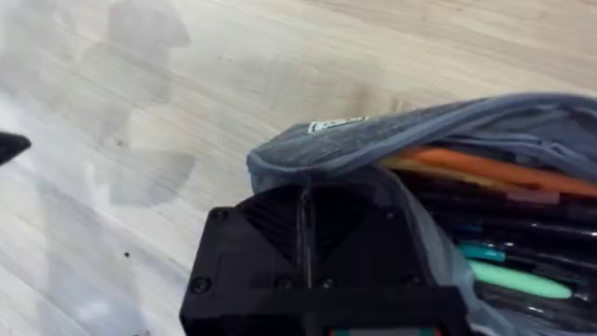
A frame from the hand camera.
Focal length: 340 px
Between point column 122, row 294 and the bag located at column 374, row 140, the object deeper in the scene is point column 122, row 294.
Seen from the camera, of the orange pen located at column 493, row 168 and point column 233, row 281 the further one is the orange pen located at column 493, row 168.
In this image, the depth of point column 306, row 53 is roughly 10.3 inches.
Measured from the camera, point column 293, row 17 is 10.5 inches away.
Point column 320, row 158 is at a depth of 7.4 inches.
Point column 384, row 151 lies at roughly 7.1 inches from the camera.
Seen from the camera, point column 380, row 75 lies at a depth of 9.6 inches.
The orange pen located at column 493, row 168 and the bag located at column 374, row 140 are 2.9 inches apart.
